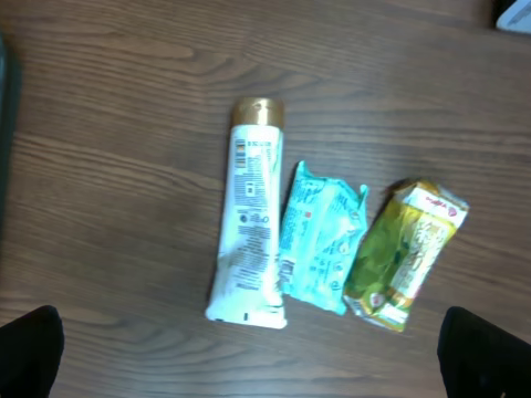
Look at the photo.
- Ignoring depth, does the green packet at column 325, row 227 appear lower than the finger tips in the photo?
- No.
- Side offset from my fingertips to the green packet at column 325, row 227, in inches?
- 3.0in to the right.
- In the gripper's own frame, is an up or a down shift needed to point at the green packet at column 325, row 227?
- Down.
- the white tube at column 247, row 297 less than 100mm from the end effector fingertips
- No.
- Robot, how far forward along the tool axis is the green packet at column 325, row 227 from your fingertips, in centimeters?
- 22.4cm.
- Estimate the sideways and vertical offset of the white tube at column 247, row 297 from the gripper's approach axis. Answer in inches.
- 0.1in to the right, 6.1in down.
